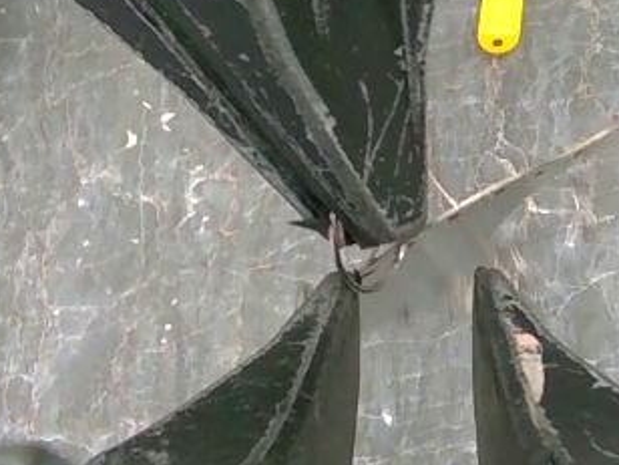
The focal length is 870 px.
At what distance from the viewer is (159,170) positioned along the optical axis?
508 millimetres

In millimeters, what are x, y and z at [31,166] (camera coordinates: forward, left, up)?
(546, 165, 41)

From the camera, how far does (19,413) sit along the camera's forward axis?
0.49 m

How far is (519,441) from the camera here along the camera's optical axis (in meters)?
0.08

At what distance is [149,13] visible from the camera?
0.333 feet

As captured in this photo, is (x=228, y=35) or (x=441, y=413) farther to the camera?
(x=441, y=413)

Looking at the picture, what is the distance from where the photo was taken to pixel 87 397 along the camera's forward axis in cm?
48.1

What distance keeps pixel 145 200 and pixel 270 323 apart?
0.362 feet

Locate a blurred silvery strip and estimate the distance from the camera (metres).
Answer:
(603, 141), 0.412 metres

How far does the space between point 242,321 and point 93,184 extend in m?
0.13

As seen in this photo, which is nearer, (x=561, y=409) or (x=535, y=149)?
(x=561, y=409)

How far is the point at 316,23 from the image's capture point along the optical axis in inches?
4.20

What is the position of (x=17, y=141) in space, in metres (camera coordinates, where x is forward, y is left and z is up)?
(0.555, 0.176, 0.056)

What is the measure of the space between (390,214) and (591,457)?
2.33 inches

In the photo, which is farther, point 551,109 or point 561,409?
point 551,109

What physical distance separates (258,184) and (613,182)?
0.19 metres

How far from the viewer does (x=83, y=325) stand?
1.628 ft

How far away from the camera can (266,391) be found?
0.10 metres
